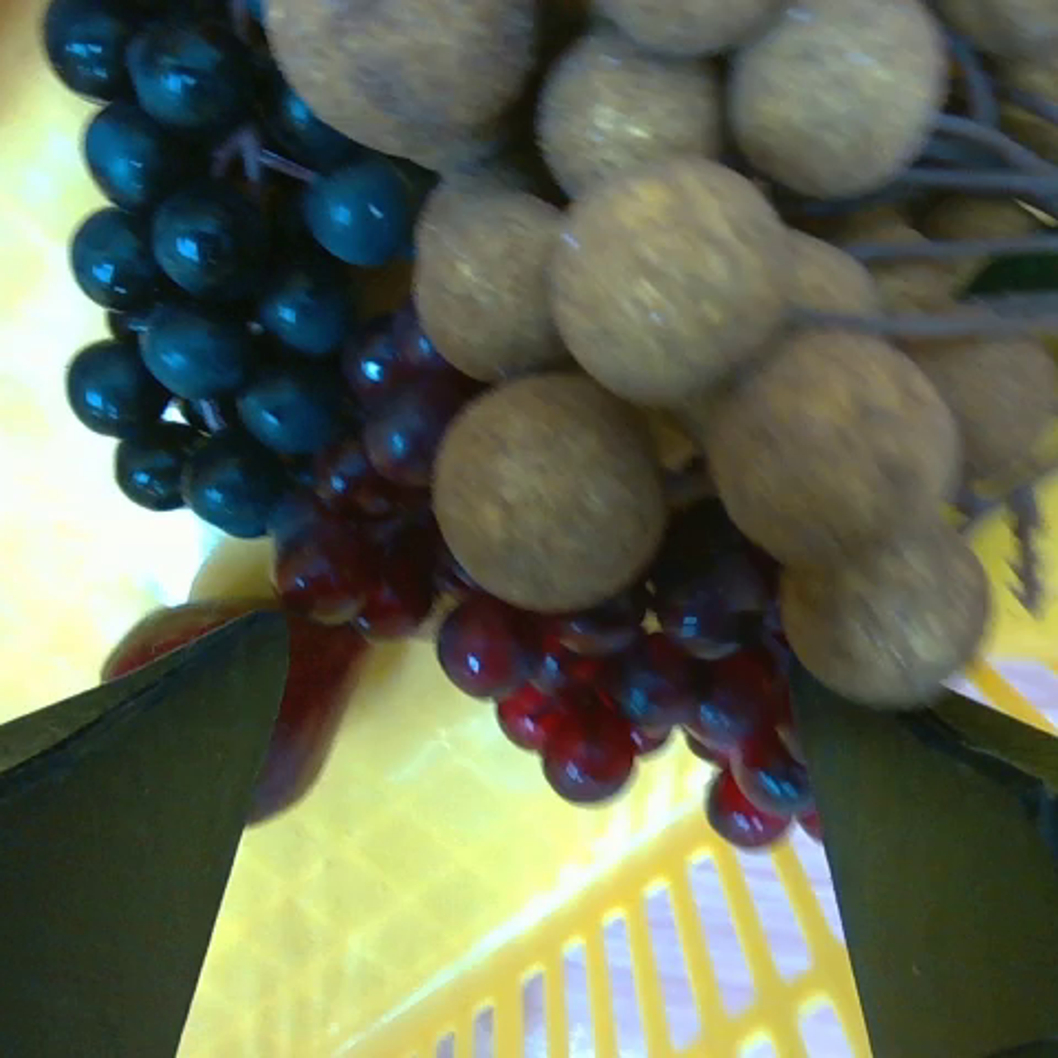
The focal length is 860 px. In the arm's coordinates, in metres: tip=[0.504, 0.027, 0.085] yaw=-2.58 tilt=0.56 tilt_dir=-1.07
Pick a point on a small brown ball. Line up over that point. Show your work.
Small brown ball: at (549, 505)
Going straight down, the gripper lands at: (533, 635)
Offset right in the image ≈ 0.003 m
Offset up in the image ≈ 0.035 m
Image right, in the arm's axes = (cos(yaw), sin(yaw)) = (cos(-2.58), sin(-2.58)) = (-0.846, -0.533)
Image up, in the arm's axes = (-sin(yaw), cos(yaw)) = (0.533, -0.846)
Move = offset right · image right + offset up · image up = 0.003 · (-0.846, -0.533) + 0.035 · (0.533, -0.846) = (0.016, -0.031) m
Target = tip + move = (0.504, 0.027) + (0.016, -0.031) = (0.520, -0.004) m
Distance to move = √(0.016² + (-0.031)²) = 0.035 m
Already lined up (within 0.02 m)? 0.035 ≥ 0.02, so no
